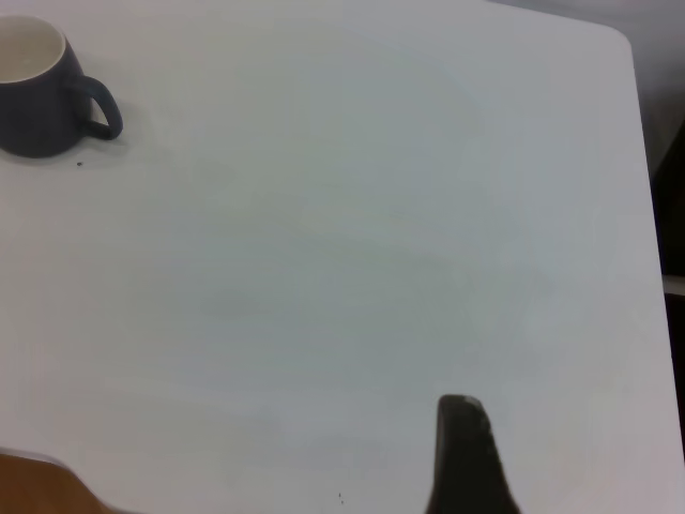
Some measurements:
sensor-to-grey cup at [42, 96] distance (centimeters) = 51.0
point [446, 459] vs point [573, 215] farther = point [573, 215]
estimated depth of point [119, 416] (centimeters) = 46.3
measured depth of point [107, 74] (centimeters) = 62.4
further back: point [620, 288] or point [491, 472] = point [620, 288]
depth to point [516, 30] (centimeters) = 71.7
